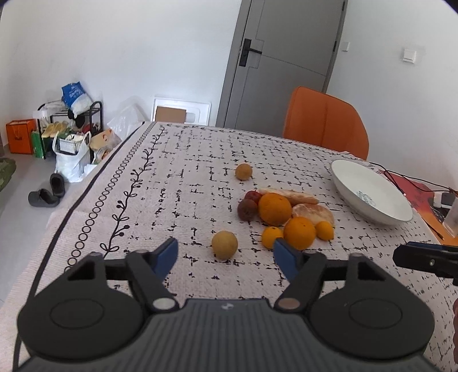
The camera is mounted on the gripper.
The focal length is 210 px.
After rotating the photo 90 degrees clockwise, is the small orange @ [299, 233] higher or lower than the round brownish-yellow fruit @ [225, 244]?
lower
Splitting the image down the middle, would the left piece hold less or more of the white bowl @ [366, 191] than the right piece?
less
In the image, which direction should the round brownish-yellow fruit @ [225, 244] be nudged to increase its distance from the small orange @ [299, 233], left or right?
left
